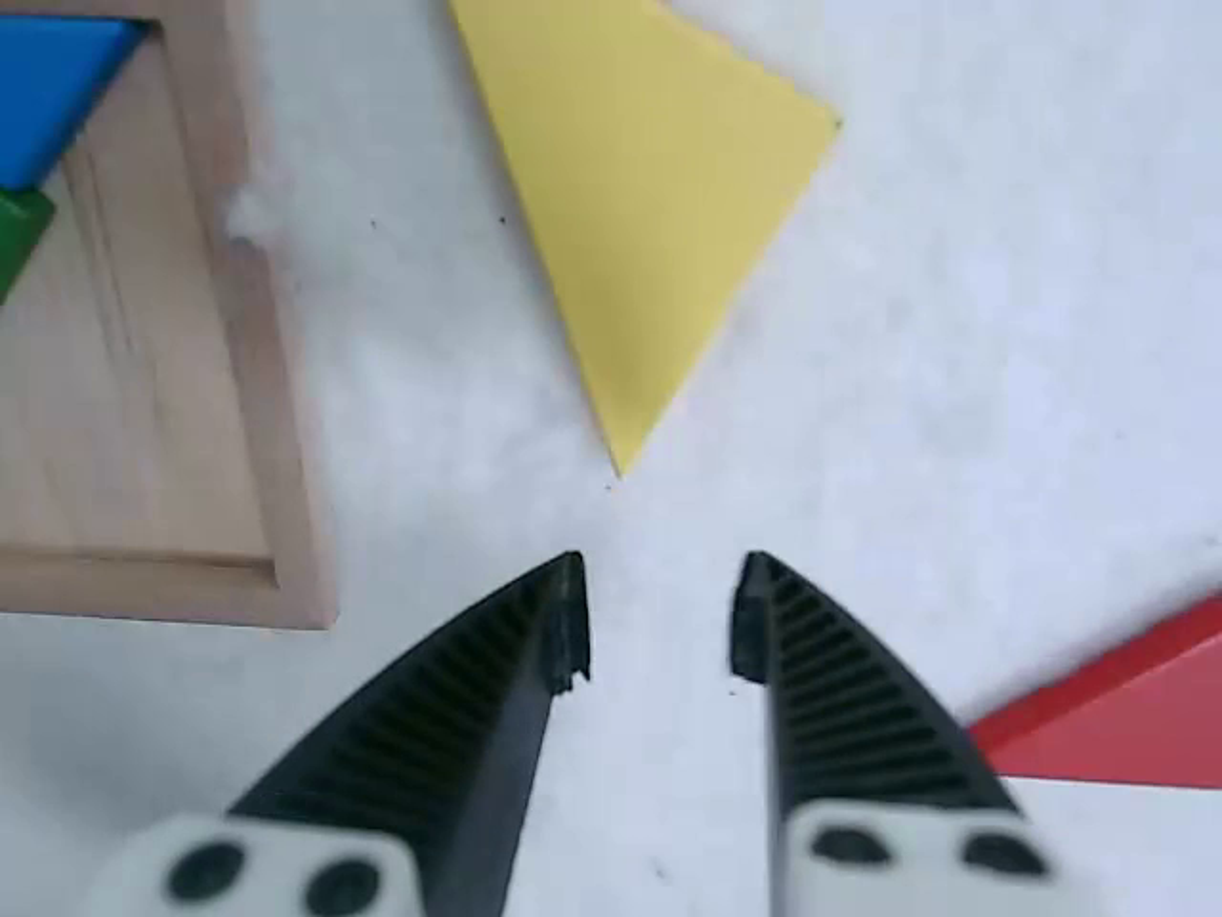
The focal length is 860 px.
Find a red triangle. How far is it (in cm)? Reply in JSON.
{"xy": [1135, 717], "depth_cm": 17.4}
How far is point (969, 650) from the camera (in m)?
0.176
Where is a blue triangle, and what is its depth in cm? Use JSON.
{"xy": [62, 62], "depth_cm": 12.1}
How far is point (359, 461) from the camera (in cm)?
16.0
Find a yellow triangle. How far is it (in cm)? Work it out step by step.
Position in the image: (659, 153)
Edge pixels: (535, 237), (836, 130)
Size in the image = √((836 − 535)² + (237 − 130)²) = 319 px
Actual size ≈ 4.8 cm
Depth = focal length × actual size ÷ size in the image = 860 × 4.8 ÷ 319 = 12.9 cm
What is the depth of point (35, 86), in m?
0.123
